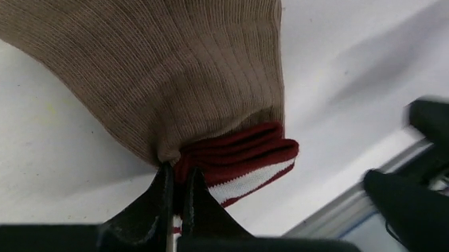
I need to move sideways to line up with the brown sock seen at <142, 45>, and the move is 12 mm left.
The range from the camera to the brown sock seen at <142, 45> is 104 mm.
